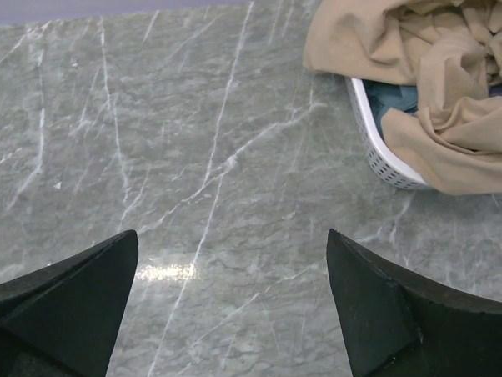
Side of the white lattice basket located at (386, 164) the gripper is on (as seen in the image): left
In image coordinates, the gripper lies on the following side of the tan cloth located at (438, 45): left.
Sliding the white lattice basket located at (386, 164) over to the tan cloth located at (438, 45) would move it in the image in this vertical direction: up.
